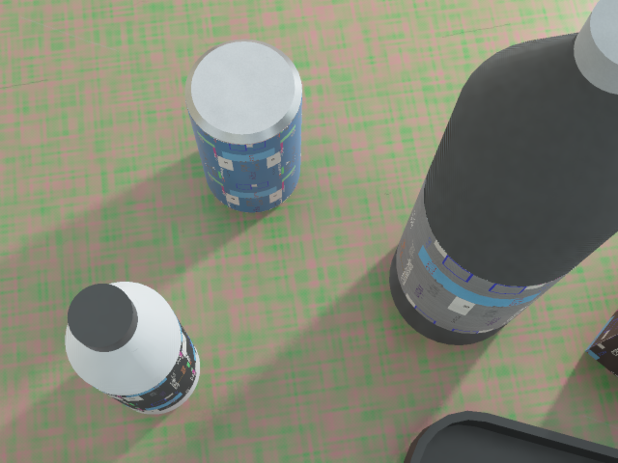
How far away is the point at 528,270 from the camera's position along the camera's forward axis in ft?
1.22

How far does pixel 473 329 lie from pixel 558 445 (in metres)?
0.09

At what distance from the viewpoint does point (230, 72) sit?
46.6 cm

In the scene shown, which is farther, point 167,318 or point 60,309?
point 60,309

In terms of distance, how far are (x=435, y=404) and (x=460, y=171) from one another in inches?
9.44

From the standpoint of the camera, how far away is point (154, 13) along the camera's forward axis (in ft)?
2.03

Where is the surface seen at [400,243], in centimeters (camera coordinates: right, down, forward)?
(5.6, 0.7, 50.6)

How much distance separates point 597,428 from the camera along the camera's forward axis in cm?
52.9

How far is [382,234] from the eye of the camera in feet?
1.86

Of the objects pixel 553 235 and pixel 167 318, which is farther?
pixel 167 318

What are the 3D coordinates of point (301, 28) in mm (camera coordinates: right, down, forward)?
(-5, -151, 616)

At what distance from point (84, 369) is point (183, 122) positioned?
0.23 metres

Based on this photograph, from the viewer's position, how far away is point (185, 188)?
575 millimetres

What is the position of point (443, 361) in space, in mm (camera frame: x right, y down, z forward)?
(88, 85, 540)

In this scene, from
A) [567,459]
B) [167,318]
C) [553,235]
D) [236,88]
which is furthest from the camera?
[567,459]

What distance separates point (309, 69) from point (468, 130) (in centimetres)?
29.5

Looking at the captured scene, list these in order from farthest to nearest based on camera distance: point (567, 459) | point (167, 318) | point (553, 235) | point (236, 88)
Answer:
point (567, 459) → point (236, 88) → point (167, 318) → point (553, 235)

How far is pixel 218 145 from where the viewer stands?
0.47m

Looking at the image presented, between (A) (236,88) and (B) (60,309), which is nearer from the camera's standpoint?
(A) (236,88)

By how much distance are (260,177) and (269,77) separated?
0.07m

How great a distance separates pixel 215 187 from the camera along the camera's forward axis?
545mm

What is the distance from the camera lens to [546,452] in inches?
20.50

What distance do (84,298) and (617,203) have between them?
0.23 m
